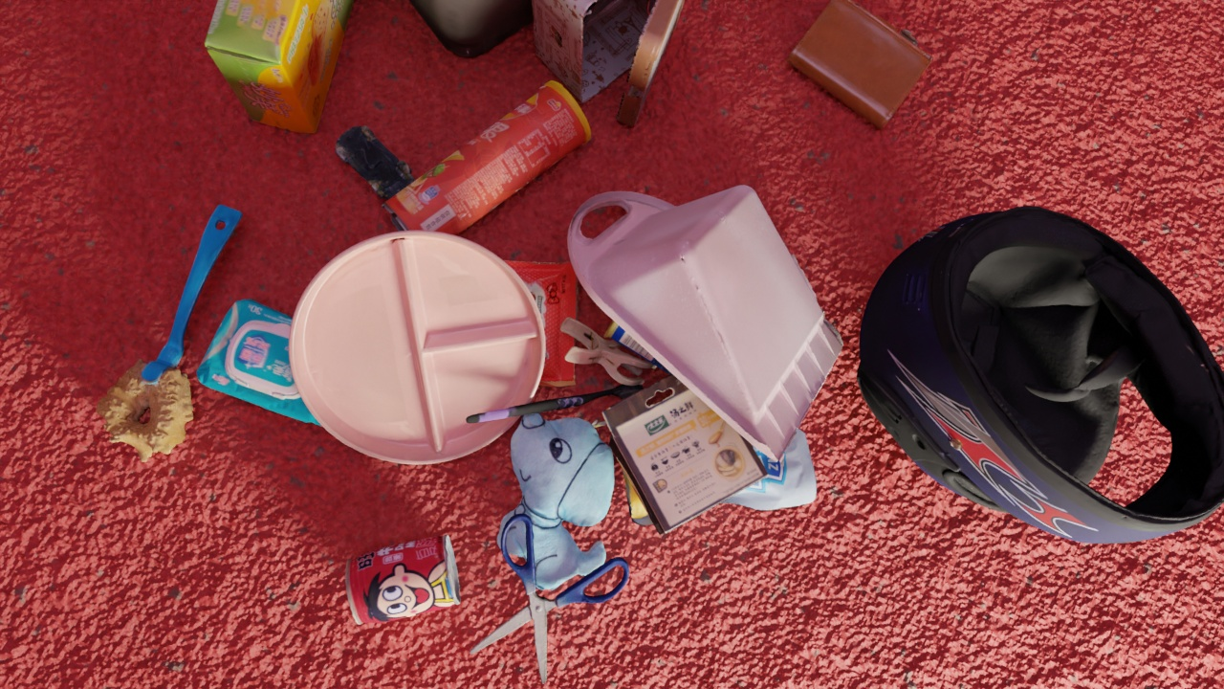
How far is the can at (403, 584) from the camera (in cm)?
81.1
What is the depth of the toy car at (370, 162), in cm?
89.1
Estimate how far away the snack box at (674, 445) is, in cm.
82.5
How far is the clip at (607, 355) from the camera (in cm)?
86.0
